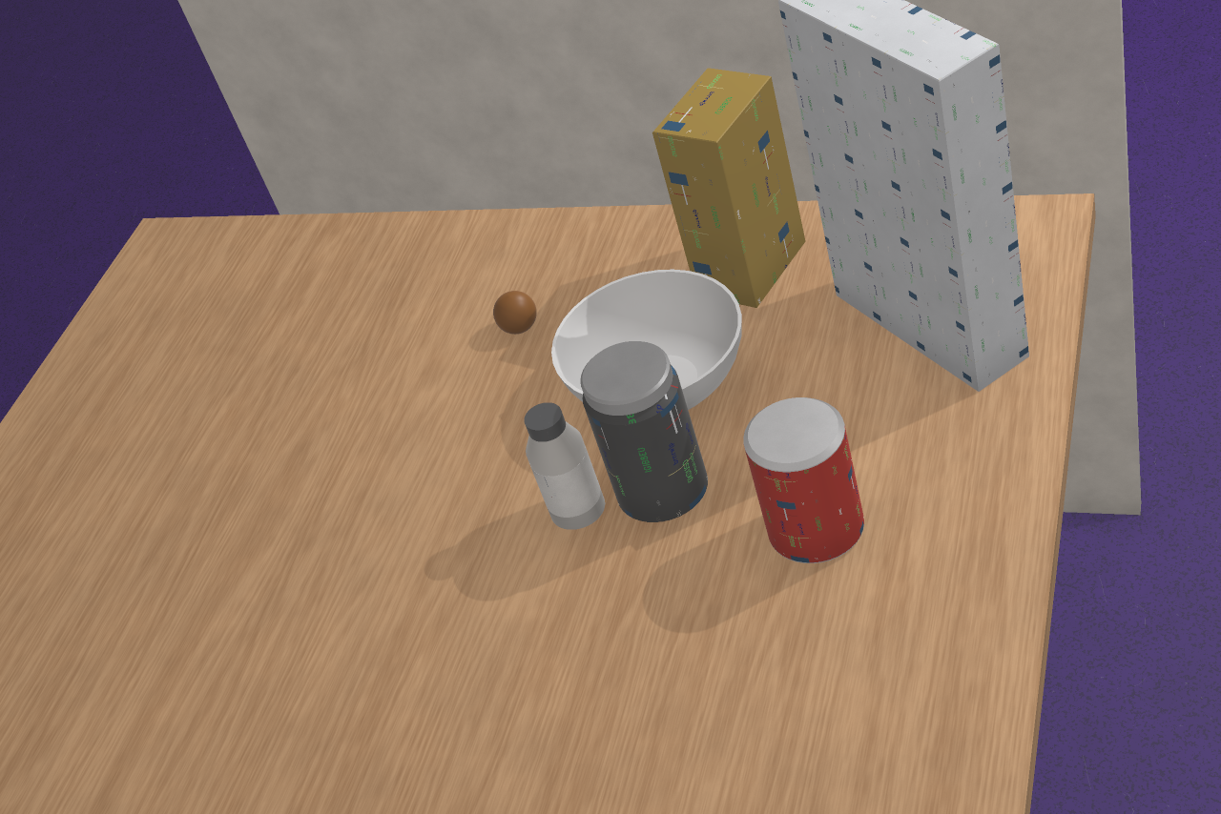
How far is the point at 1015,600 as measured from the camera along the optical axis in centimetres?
118.5

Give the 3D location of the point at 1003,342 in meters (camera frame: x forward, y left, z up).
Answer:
(1.324, -0.312, 0.051)

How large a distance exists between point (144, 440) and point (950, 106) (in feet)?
2.67

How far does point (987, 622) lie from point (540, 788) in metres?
0.34

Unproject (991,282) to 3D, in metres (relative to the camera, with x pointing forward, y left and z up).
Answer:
(1.278, -0.292, 0.095)

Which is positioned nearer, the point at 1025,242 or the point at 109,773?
the point at 109,773

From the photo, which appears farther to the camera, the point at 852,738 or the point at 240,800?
the point at 240,800

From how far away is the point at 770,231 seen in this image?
4.806ft

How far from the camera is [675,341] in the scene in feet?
4.79

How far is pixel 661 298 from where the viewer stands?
1462mm

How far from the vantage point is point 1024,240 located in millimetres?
1456

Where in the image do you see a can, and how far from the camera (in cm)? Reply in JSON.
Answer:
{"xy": [804, 479], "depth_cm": 118.6}

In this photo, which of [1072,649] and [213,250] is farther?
[1072,649]

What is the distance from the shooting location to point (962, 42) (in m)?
1.16

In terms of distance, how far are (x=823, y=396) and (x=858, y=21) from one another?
31.8 cm

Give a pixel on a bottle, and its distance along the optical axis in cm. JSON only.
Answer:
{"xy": [562, 468], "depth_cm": 129.1}

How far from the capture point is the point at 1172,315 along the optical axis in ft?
7.65

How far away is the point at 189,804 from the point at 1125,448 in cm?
124.6

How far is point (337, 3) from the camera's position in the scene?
6.063 feet
